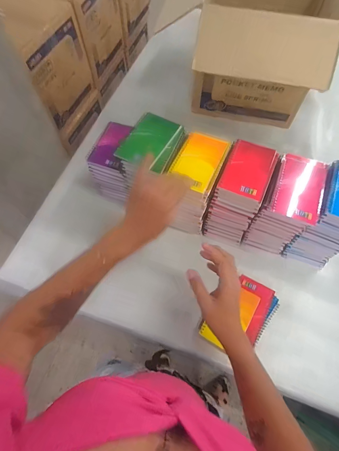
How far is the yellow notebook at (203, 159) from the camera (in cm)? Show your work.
Edges: (216, 137), (191, 189)
Physical size ≈ 11.4 cm
Size in pixels = √((216 − 191)² + (189 − 137)²) = 58 px
Focal length ≈ 270 px
Depth = focal length × physical size / size in pixels = 270 × 11.4 / 58 = 53.1 cm
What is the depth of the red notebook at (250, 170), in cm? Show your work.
Edges: (257, 144), (238, 194)
Physical size ≈ 10.3 cm
Size in pixels = √((257 − 238)² + (194 − 144)²) = 53 px
Depth = focal length × physical size / size in pixels = 270 × 10.3 / 53 = 52.5 cm
